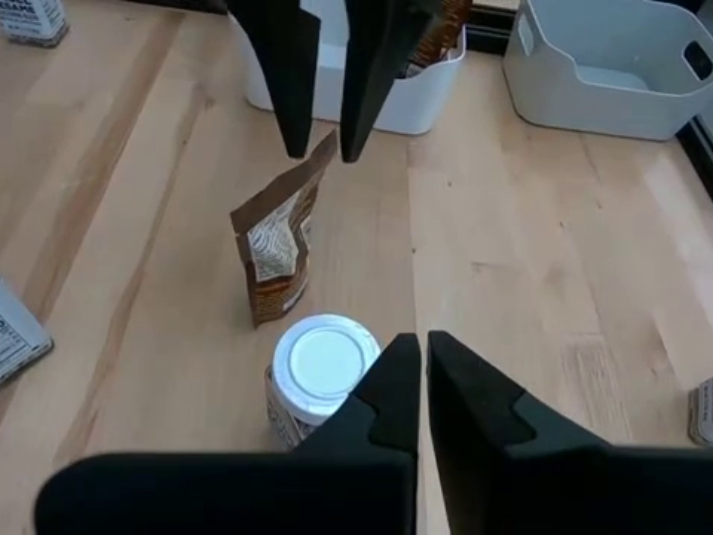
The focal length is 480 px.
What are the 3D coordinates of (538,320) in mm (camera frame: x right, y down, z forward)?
(133, 39, 346)

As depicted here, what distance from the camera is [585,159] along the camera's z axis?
0.463 m

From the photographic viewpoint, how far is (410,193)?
0.405m

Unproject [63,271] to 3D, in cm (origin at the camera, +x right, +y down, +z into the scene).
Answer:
(-19.4, 0.3, 32.2)

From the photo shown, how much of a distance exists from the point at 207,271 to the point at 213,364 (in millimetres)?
71

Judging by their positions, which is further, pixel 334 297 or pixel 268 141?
pixel 268 141

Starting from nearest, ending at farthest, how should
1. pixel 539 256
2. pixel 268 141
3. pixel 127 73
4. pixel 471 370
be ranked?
pixel 471 370 < pixel 539 256 < pixel 268 141 < pixel 127 73

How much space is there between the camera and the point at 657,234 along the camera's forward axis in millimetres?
414

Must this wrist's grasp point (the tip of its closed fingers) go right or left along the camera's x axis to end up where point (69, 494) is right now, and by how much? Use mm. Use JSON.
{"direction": "left", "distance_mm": 36}

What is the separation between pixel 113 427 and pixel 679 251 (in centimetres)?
44.9

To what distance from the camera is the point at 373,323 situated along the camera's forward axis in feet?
1.077

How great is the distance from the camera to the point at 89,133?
39.9cm

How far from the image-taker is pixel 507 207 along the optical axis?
0.411 m

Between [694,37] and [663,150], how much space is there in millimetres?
128

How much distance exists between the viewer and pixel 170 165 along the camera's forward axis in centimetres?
38.9

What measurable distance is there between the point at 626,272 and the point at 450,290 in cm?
15.4

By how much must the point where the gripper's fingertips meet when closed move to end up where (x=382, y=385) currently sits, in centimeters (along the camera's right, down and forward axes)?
(-1.0, 0.0, -3.2)

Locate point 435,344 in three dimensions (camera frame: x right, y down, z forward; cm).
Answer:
(1.6, 1.6, 9.9)

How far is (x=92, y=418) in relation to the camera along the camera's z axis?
0.271 meters

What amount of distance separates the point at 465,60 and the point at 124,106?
0.360 metres

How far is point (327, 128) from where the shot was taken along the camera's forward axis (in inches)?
17.38

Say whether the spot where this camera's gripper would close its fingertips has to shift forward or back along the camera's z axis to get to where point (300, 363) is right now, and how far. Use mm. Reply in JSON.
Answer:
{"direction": "forward", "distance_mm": 82}

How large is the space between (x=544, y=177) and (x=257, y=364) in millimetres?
309

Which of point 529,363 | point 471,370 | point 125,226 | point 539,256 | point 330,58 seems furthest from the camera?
point 330,58

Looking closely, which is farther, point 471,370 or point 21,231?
point 21,231

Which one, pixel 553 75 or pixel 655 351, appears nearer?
pixel 655 351

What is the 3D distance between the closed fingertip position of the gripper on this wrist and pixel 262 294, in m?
0.198
